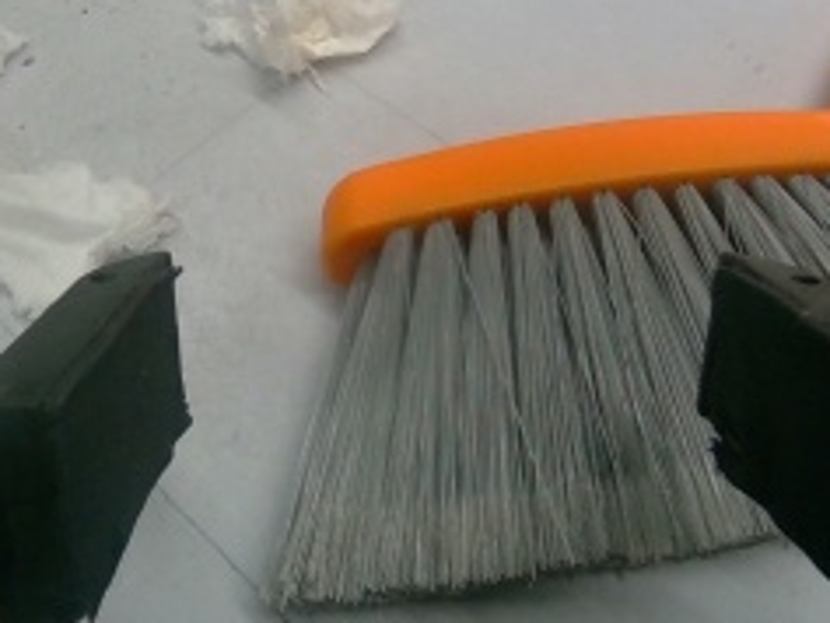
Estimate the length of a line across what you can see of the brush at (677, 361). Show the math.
Physical size ≈ 7.8 cm
Edge pixels: (609, 125), (731, 548)
Apparent size = √((731 - 609)² + (548 - 125)²) = 440 px
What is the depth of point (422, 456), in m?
0.122
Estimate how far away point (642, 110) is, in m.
0.177
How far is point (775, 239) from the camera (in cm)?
12.6
